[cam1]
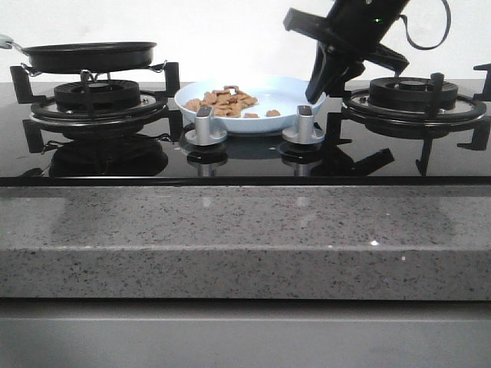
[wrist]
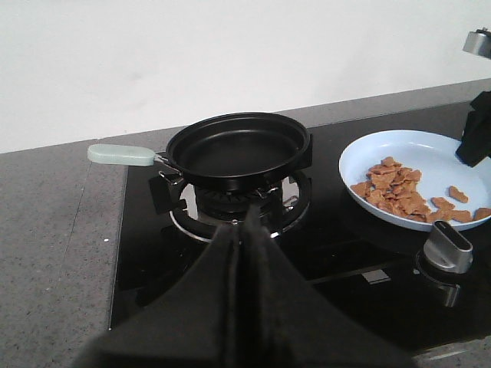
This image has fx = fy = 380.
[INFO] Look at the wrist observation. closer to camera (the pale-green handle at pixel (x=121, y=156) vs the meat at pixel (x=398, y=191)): The pale-green handle.
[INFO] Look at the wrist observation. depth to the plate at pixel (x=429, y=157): 0.506 m.
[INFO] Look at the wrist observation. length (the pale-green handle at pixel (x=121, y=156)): 0.064 m.
